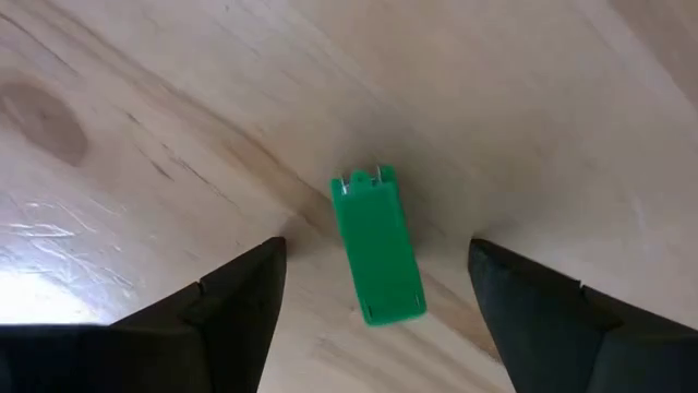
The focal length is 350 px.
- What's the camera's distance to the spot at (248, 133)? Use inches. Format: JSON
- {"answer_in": 3.9}
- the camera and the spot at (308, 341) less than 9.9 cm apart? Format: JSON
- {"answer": false}
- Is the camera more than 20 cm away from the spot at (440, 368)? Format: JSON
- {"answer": false}
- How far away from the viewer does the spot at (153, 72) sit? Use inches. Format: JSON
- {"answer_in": 3.7}
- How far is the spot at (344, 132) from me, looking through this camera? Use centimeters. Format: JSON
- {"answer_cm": 9.9}
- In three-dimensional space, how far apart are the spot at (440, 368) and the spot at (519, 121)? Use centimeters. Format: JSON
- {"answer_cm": 9.0}
